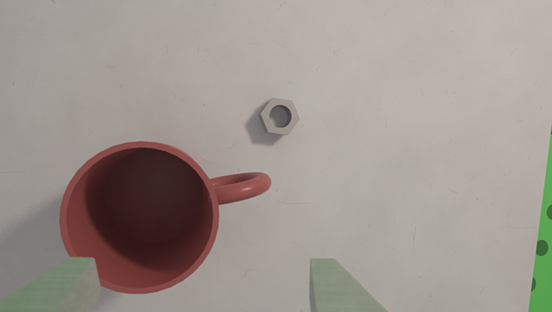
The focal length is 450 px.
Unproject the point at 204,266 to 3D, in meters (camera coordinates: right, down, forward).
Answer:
(-0.053, 0.082, 0.332)

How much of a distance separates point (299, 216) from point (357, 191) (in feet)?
0.165

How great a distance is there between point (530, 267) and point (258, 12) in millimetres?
315

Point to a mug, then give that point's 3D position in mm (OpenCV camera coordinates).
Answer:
(147,214), at (-91, 41, 319)

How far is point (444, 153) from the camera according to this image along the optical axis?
0.370m

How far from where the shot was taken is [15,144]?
304 mm

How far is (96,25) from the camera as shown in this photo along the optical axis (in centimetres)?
31.3

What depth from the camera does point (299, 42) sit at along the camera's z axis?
34.3 centimetres

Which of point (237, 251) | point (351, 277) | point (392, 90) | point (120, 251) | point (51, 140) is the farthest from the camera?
point (392, 90)

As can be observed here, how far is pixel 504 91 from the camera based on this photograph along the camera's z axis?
38.1cm

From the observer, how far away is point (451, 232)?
1.225 ft

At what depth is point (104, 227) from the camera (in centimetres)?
28.4

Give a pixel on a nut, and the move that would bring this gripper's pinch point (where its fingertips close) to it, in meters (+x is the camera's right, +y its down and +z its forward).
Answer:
(289, 112), offset (0.032, -0.068, 0.195)

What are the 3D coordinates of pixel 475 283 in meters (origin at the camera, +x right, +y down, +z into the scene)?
(0.168, 0.107, 0.379)

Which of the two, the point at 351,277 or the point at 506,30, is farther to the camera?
the point at 506,30

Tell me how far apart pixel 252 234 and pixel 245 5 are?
6.74 inches

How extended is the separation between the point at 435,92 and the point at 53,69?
11.36 inches

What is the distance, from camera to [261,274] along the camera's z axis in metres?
0.341
